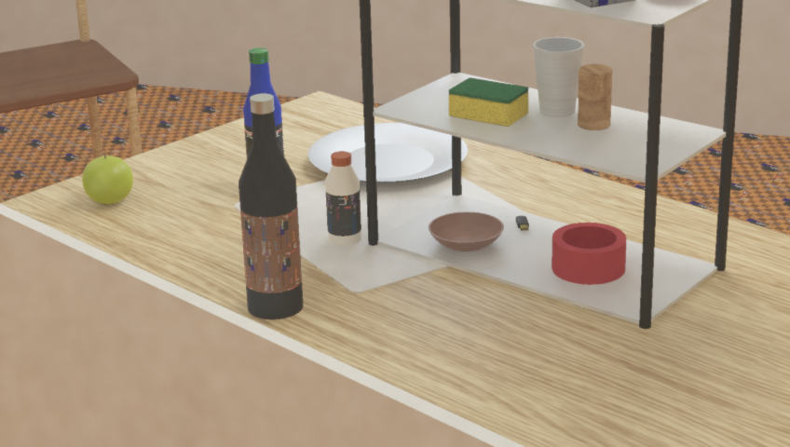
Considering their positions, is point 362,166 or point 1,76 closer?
point 362,166

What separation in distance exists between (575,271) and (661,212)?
0.297m

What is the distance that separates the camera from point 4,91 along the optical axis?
3.955 meters

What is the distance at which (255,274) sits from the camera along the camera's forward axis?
80.92 inches

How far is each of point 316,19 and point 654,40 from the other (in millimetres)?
3327

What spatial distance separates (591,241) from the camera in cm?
219.9

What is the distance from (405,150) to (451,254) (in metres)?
0.424

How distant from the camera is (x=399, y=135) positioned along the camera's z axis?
8.723 feet

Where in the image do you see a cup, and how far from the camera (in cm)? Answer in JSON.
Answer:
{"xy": [557, 74], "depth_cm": 212.5}

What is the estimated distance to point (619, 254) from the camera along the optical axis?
2129 mm

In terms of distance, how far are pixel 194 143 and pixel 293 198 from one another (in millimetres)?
699

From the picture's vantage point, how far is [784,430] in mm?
1789

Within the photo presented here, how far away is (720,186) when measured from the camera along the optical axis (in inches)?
83.50

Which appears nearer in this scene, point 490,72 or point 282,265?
point 282,265

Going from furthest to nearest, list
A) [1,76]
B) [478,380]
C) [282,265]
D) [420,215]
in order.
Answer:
[1,76]
[420,215]
[282,265]
[478,380]

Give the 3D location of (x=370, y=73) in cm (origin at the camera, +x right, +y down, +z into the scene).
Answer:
(-3.5, -21.0, 217.0)

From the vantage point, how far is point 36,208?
2.446 m

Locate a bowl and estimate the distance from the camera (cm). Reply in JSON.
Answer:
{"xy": [466, 230], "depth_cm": 228.9}

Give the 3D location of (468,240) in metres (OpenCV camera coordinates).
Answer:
(0.107, 0.025, 2.261)
